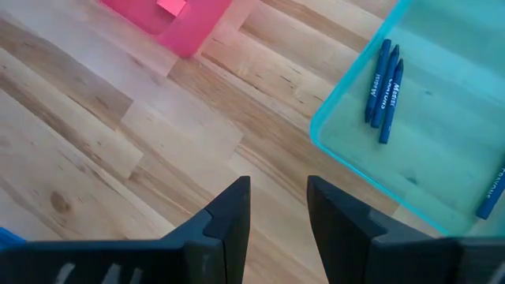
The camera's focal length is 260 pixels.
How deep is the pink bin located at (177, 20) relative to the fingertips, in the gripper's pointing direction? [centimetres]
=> about 16.7 centimetres
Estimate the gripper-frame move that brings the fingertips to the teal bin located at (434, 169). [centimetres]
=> 16.3 centimetres to the right; 5.6 centimetres down; 12.9 centimetres forward
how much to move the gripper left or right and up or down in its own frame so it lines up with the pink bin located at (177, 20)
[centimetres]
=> 8.6 centimetres to the left; 7.9 centimetres up
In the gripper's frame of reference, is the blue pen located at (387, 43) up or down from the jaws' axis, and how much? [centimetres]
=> 5.9 centimetres up
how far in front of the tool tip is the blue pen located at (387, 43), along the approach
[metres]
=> about 0.185 metres
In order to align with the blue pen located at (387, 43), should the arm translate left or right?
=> right
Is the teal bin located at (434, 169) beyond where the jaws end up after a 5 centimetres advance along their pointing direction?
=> yes
